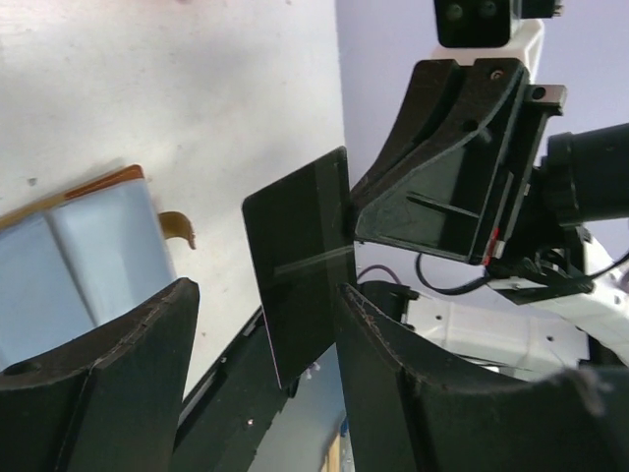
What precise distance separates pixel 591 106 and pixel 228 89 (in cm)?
53.0

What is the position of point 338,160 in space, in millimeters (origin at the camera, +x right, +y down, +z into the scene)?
(9, -28, 161)

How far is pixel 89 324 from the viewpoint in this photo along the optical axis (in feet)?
0.82

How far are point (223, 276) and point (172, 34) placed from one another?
21.8cm

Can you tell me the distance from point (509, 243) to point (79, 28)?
32.5 cm

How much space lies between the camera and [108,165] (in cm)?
27.3

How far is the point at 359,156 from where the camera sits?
78.9 centimetres

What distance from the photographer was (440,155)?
0.20 meters

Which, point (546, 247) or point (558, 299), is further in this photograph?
point (558, 299)

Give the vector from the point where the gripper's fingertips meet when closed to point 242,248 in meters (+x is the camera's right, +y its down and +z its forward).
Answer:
(-0.059, -0.006, 0.297)

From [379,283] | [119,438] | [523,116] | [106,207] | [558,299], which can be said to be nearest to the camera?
[119,438]

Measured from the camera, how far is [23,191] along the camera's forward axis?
0.22 meters

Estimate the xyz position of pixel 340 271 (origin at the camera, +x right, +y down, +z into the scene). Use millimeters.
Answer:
(10, 15, 177)

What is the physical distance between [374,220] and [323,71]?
1.688 ft

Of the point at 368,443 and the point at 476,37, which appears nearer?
the point at 368,443

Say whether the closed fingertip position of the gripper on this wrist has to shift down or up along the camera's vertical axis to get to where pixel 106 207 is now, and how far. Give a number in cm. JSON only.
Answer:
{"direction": "up", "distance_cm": 3.7}

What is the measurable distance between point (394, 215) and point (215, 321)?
0.27 meters

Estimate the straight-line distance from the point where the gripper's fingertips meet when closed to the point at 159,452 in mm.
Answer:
61

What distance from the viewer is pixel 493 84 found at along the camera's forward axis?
21.2 centimetres

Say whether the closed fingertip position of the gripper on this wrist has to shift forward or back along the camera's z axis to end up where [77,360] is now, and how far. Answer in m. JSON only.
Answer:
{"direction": "back", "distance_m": 0.074}

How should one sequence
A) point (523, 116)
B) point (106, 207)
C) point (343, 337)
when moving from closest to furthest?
point (343, 337) → point (523, 116) → point (106, 207)

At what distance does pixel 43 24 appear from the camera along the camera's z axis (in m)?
0.22

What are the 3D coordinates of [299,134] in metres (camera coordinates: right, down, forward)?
(-0.021, -0.135, 0.568)

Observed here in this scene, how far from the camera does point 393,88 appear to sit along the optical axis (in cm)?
71.8

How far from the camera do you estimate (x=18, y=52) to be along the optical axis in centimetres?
21.2

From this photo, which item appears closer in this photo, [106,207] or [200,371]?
[106,207]
